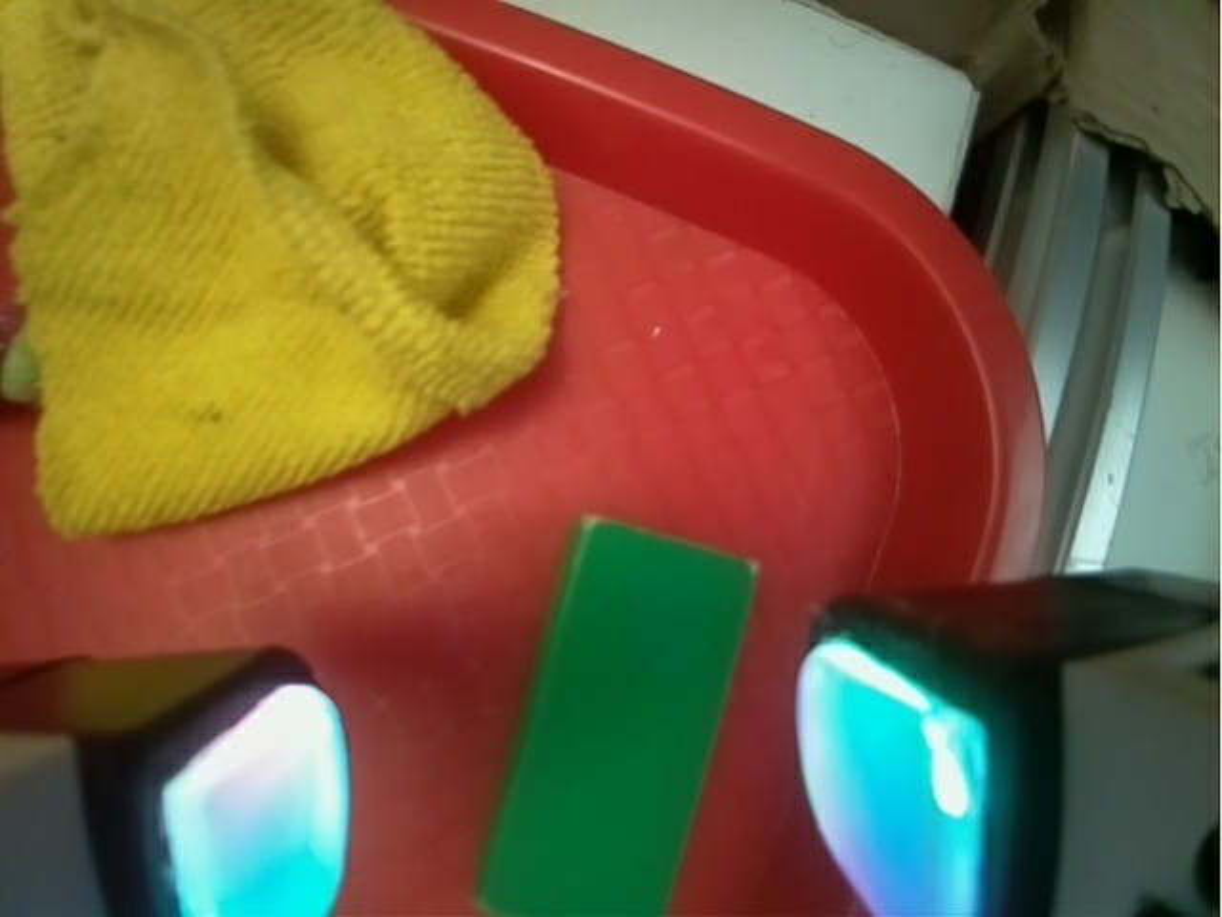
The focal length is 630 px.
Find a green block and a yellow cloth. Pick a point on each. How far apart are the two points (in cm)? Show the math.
Green block: at (652, 610), depth ≈ 9.9 cm
Yellow cloth: at (287, 247), depth ≈ 8.6 cm
Difference in the image plane ≈ 7.5 cm
Depth difference = 9.9 − 8.6 = 1.3 cm
Distance = √(difference in the image plane² + depth difference²) = √(7.5² + 1.3²) = 7.6 cm
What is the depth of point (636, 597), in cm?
9.9
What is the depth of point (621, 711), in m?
0.097
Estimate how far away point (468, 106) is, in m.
0.095
